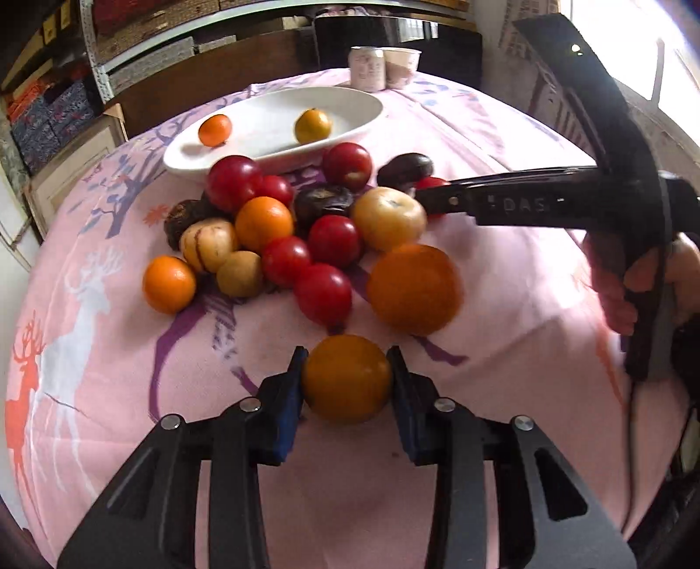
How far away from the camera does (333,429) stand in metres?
0.109

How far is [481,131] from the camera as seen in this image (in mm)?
280

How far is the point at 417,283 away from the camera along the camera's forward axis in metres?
0.110

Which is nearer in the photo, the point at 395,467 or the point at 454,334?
the point at 395,467

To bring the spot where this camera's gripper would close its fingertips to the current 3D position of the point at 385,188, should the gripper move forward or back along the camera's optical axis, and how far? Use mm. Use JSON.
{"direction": "forward", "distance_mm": 27}

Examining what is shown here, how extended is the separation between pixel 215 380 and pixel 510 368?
0.155m

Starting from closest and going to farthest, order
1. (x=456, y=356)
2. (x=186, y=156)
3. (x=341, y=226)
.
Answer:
(x=456, y=356), (x=341, y=226), (x=186, y=156)

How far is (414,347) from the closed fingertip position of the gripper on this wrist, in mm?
35

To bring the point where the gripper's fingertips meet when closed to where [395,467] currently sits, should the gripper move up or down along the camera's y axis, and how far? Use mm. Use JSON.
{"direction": "down", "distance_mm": 43}

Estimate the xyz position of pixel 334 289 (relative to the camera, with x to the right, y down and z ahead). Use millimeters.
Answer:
(-6, 1, 128)

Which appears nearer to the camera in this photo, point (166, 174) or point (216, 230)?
point (216, 230)

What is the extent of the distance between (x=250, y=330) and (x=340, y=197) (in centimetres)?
10.1

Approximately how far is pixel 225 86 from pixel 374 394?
4.015 ft

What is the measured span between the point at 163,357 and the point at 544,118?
4.734 feet

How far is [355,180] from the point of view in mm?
185

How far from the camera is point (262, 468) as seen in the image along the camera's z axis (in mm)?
98

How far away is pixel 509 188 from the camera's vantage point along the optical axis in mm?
89

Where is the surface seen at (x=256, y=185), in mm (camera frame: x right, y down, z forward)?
(-58, -66, 158)

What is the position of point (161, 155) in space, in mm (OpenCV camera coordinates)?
(-277, -200, 296)

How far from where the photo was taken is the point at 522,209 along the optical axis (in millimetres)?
88

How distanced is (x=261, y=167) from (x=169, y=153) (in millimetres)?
149

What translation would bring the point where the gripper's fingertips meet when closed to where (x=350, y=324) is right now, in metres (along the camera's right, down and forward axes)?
(0.002, -0.016, 0.010)

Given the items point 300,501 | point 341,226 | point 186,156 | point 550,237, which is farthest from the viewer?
point 186,156

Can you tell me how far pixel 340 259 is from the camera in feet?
0.491

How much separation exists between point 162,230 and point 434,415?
0.802ft

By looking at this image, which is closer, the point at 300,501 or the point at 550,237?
the point at 300,501

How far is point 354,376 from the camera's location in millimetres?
93
